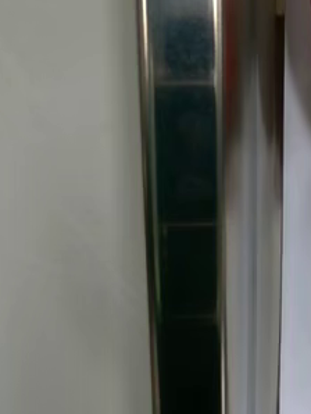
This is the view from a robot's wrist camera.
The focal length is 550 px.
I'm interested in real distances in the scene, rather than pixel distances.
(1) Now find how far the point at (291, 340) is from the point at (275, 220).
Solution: 2.8 centimetres
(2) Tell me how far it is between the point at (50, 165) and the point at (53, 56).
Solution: 2.3 centimetres
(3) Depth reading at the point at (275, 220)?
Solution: 11.6 centimetres
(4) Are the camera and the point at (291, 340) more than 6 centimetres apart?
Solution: yes
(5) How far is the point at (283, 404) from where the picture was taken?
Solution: 12.2 centimetres
